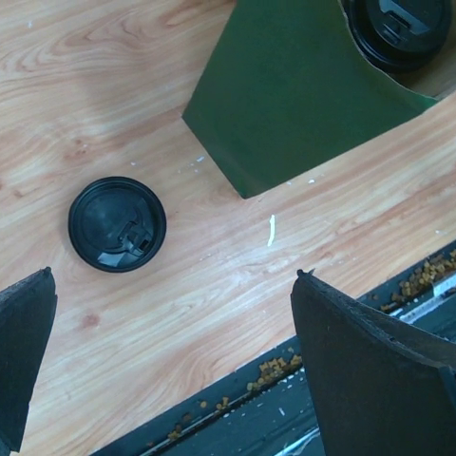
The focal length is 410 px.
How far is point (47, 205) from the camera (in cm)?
40.2
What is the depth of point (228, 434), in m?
0.416
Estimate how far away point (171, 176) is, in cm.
42.4
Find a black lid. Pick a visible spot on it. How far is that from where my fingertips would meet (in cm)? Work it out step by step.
Where the fingertips would meet: at (173, 280), depth ~ 14.9 cm
Black lid: at (118, 222), depth ~ 39.7 cm
Ahead = object depth - fingertip depth = 39.7 - 14.9 = 24.8 cm
Right of the fingertips ~ -5.6 cm
Down from the fingertips ~ -2.6 cm
Total distance = sqrt(ahead**2 + right**2 + down**2) = sqrt(24.8**2 + (-5.6)**2 + (-2.6)**2) = 25.6 cm
